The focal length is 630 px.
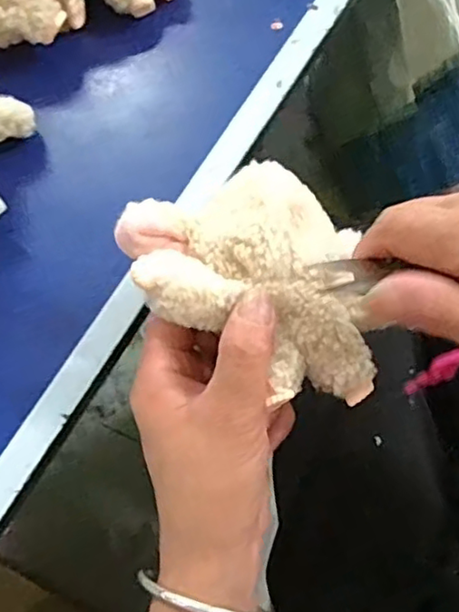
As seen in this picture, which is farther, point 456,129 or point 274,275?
point 456,129

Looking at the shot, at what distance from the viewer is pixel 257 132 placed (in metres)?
0.40

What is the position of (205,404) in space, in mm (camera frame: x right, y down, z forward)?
(-10, 43, 276)

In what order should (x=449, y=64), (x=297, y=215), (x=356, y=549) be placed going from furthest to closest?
(x=449, y=64)
(x=356, y=549)
(x=297, y=215)

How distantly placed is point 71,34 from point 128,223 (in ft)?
0.68

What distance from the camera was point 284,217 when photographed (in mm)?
294

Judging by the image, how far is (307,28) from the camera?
426mm

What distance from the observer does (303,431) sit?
0.44 metres

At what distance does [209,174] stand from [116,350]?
4.90 inches

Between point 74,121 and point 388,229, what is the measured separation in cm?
24.6

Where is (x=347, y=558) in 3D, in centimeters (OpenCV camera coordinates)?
(7.8, 16.6, 40.9)

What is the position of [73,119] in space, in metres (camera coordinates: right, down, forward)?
(-0.101, -0.121, 0.419)

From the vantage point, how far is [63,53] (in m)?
0.43

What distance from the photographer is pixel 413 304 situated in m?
0.25

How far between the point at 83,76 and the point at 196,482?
0.937ft

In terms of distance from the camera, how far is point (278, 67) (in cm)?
42.0

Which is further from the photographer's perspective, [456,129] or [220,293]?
[456,129]

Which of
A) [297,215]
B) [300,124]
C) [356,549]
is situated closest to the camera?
[297,215]

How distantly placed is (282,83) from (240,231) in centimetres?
17.2

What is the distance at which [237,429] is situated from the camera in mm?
273

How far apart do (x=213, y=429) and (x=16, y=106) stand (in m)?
0.23

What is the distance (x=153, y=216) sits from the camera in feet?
0.95

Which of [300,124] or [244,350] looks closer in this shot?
[244,350]
